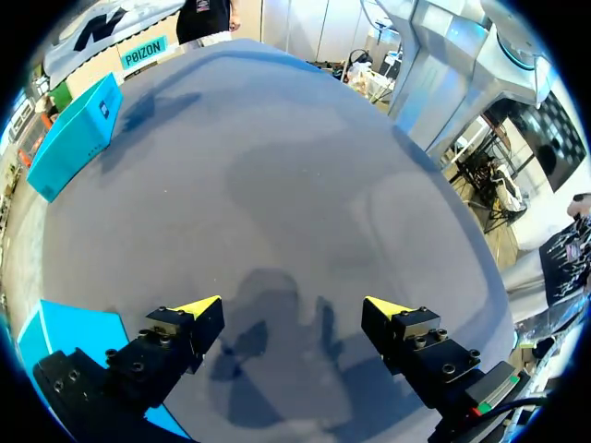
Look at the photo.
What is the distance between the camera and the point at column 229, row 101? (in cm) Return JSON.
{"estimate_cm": 35.1}
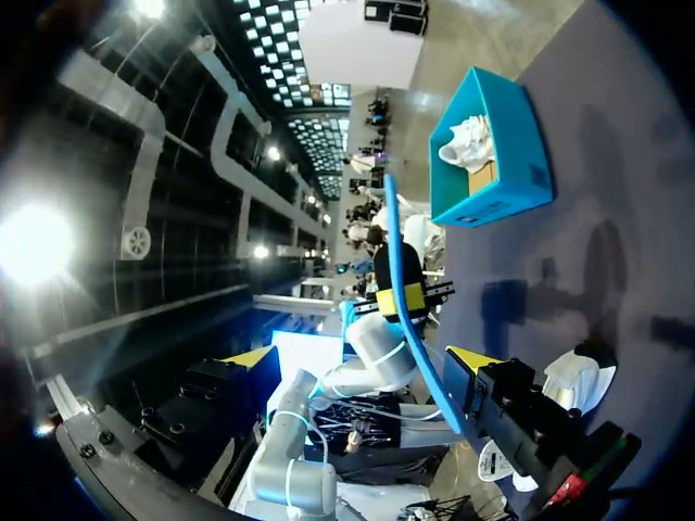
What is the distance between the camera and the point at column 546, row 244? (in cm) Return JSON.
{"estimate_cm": 33.3}
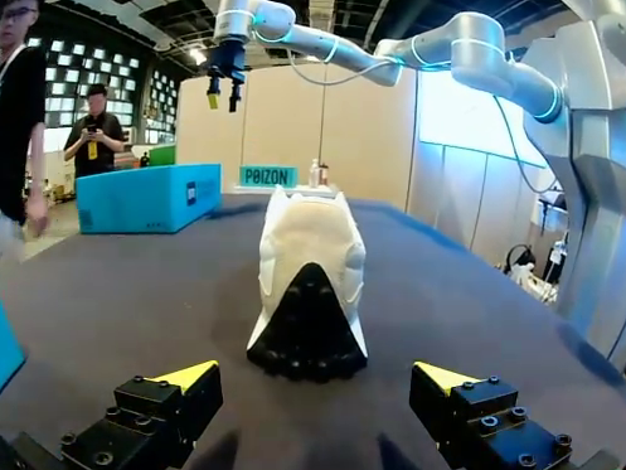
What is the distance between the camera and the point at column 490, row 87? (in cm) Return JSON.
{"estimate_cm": 41.0}
